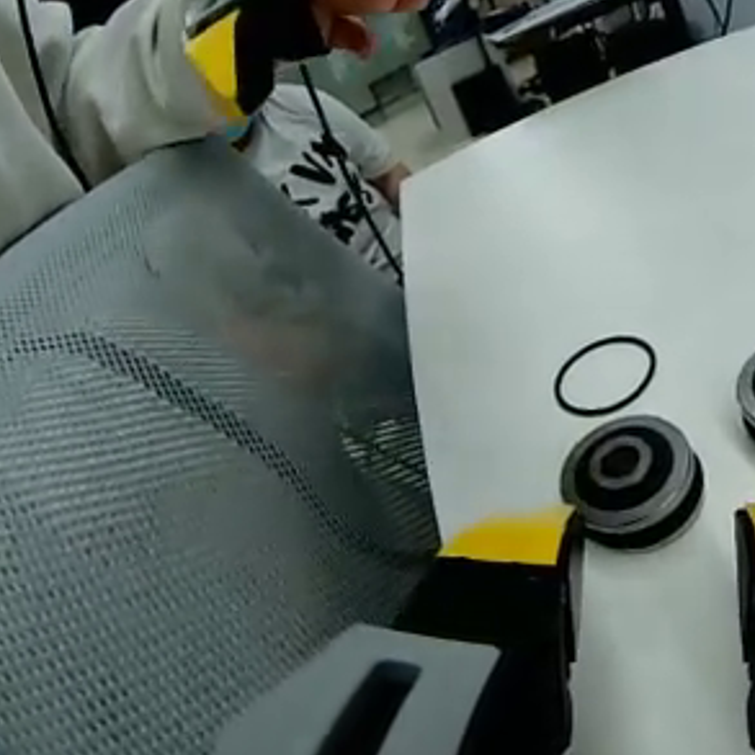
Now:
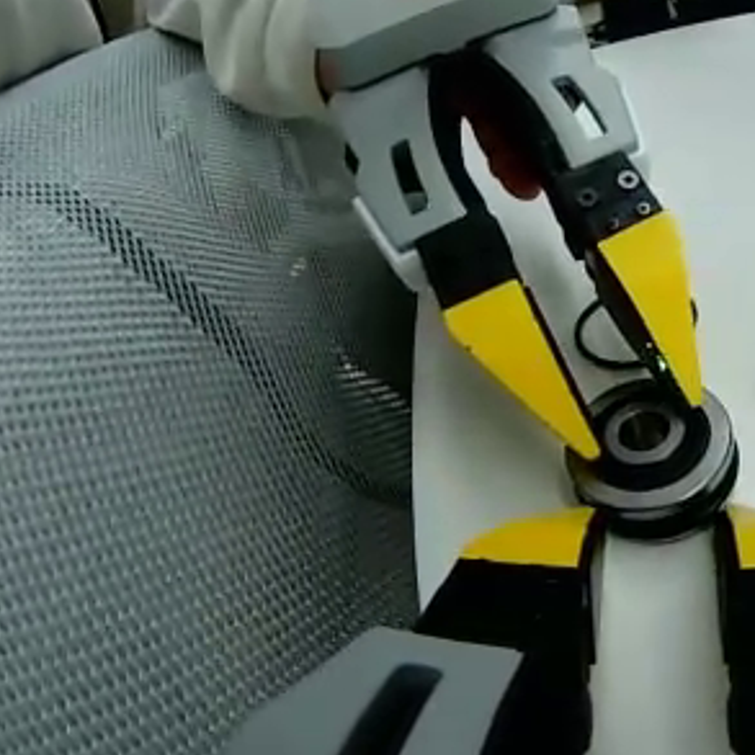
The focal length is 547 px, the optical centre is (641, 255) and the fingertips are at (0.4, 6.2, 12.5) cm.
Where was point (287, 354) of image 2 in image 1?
[309, 450]
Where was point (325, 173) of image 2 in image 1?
[312, 282]
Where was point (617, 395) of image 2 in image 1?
[595, 436]
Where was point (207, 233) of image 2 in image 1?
[223, 356]
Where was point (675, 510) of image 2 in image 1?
[651, 523]
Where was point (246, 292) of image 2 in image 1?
[265, 402]
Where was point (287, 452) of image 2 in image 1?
[322, 537]
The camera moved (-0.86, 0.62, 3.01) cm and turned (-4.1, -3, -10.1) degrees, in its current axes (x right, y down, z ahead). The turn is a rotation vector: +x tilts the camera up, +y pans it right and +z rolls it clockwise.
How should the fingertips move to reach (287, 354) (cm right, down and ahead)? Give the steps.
Same point in image 1: (309, 450)
Lens distortion: too large to triangulate
Depth ≈ 17.2 cm
Right of the camera ≈ -13.3 cm
Down from the camera ≈ 3.7 cm
Offset = (right, down, depth) - fingertips = (-13.3, 3.7, 17.2) - (0.4, 6.2, 12.5) = (-13.7, -2.5, 4.7) cm
Would closing now pinch that exact spot? no
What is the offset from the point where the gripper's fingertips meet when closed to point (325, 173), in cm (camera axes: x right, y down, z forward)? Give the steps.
Same point in image 1: (312, 282)
Lens distortion: too large to triangulate
Depth ≈ 25.9 cm
Right of the camera ≈ -17.1 cm
Down from the camera ≈ -4.5 cm
Offset = (right, down, depth) - fingertips = (-17.1, -4.5, 25.9) - (0.4, 6.2, 12.5) = (-17.5, -10.7, 13.4) cm
Would closing now pinch that exact spot? no
